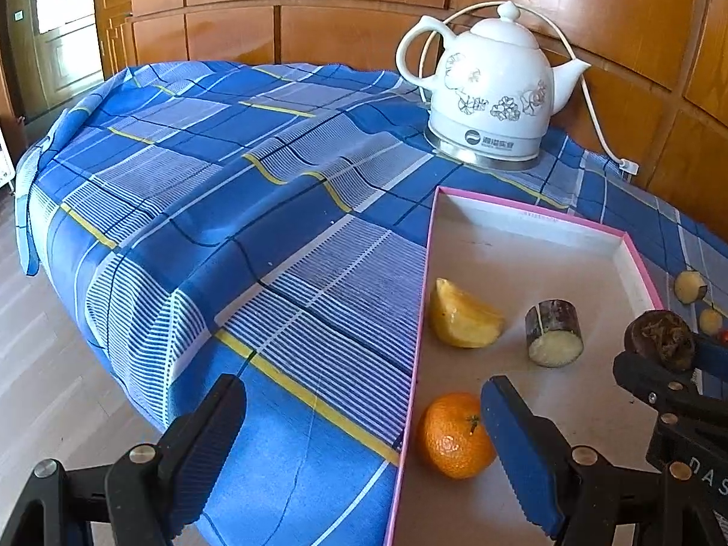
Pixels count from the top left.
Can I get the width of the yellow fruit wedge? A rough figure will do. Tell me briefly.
Something like 3 centimeters.
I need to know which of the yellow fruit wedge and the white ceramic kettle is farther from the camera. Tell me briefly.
The white ceramic kettle.
